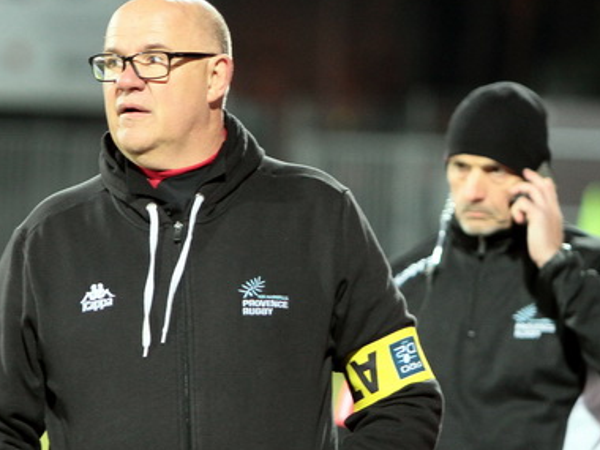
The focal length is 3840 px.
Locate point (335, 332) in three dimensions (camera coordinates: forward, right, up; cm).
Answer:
(778, 7, -22)

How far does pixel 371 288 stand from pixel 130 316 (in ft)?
1.85

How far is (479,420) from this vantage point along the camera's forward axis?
33.6 ft

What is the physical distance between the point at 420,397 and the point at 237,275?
55 centimetres

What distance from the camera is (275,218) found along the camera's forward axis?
7.65m

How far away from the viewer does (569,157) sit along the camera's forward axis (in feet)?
157

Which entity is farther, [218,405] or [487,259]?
[487,259]

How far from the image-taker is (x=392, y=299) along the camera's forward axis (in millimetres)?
7785

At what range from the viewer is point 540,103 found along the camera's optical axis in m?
10.6

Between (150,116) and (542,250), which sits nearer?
(150,116)

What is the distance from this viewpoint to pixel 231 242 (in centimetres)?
755

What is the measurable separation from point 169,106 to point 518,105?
9.94 feet

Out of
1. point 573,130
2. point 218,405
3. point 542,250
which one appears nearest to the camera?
point 218,405

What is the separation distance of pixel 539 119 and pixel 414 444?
118 inches

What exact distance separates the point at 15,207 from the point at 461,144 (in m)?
40.3

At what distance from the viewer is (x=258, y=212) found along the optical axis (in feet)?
25.1

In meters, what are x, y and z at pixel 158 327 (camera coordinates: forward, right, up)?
(7.39, -0.27, -0.20)

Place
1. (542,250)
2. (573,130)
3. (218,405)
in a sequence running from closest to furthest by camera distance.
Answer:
(218,405) < (542,250) < (573,130)

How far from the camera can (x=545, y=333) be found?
10.3 m

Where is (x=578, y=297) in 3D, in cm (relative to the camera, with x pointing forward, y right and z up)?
(988, 72, -19)

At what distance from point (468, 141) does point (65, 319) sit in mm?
3085

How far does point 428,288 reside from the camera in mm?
10614
